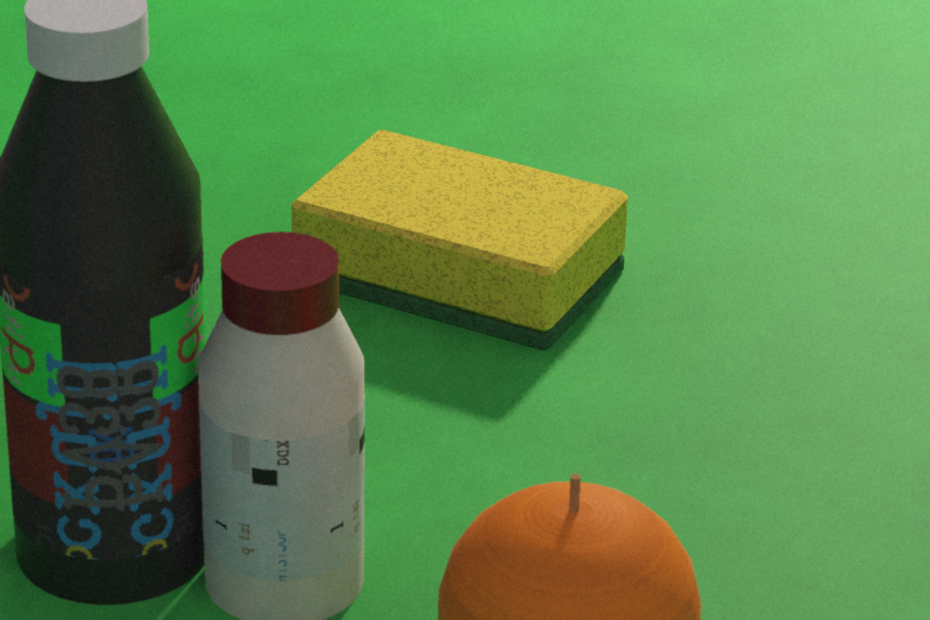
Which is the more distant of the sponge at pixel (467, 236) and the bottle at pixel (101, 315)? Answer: the sponge
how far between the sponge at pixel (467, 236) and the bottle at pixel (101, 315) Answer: about 18.8 cm
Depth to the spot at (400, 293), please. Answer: about 89.2 cm
